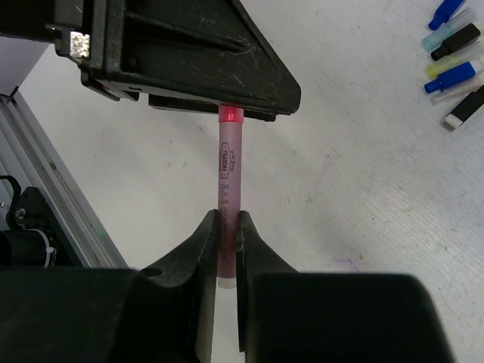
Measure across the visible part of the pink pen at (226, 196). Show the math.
True size ≈ 1.0 cm
Edge pixels: (218, 196), (240, 197)
Size in pixels = √((240 − 218)² + (197 − 196)²) = 22 px
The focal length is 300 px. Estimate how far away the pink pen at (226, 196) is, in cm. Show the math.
Depth = focal length × true size ÷ size in pixels = 300 × 1.0 ÷ 22 = 13.6 cm
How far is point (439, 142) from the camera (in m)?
0.244
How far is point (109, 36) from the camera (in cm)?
10.5
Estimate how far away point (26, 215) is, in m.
0.418
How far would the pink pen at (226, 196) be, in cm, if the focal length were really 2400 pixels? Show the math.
Depth = focal length × true size ÷ size in pixels = 2400 × 1.0 ÷ 22 = 109.1 cm
